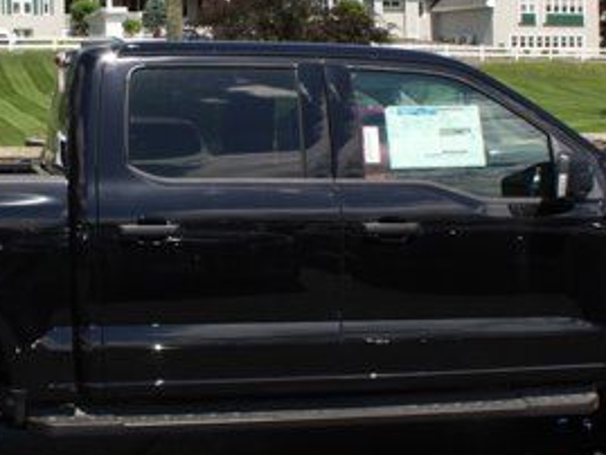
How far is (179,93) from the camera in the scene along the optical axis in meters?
5.50

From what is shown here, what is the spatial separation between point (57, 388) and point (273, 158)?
1.37 metres

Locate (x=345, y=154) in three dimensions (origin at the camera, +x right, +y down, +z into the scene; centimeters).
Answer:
(19, -33, 560)

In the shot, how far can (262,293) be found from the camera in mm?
5401

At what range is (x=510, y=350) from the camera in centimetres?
572

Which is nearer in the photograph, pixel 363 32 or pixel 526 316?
pixel 526 316

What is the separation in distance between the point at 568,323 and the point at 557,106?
149ft

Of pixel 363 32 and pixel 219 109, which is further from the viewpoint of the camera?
pixel 363 32

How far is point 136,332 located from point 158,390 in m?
0.27

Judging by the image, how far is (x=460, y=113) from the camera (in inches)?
229

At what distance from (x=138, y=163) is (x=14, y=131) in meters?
35.0

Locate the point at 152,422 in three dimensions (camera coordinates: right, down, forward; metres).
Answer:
(-0.63, 0.81, 5.25)

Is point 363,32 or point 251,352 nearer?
point 251,352

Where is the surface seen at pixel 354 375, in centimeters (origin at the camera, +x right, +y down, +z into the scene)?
(22, 64, 553)

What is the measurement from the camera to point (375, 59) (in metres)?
5.75

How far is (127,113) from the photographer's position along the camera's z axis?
5.41 m

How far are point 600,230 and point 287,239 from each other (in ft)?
4.91

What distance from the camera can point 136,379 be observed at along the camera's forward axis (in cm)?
530

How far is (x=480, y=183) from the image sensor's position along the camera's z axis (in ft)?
18.9

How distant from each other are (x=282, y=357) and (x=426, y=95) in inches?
54.3

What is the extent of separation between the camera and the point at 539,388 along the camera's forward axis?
5869mm
